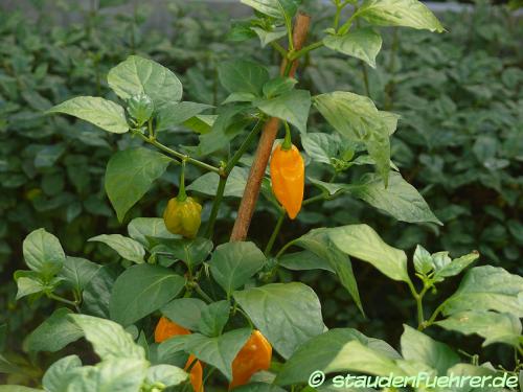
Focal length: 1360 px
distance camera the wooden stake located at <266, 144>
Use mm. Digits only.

1077

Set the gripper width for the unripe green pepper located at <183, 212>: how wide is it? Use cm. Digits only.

3.0

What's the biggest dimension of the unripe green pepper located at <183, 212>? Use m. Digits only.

0.061

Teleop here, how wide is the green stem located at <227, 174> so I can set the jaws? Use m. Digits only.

0.006

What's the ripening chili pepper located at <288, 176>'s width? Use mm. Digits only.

26

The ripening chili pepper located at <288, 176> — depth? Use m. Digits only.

1.060

